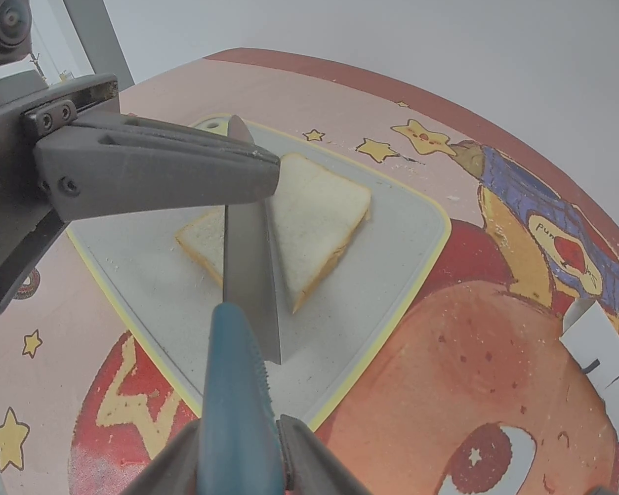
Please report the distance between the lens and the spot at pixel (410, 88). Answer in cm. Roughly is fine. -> 36 centimeters
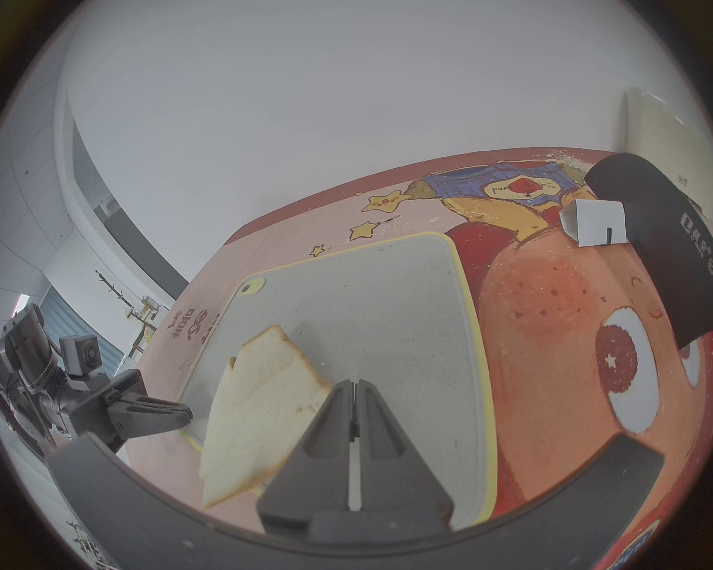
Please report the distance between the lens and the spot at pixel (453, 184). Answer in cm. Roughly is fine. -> 22 centimeters
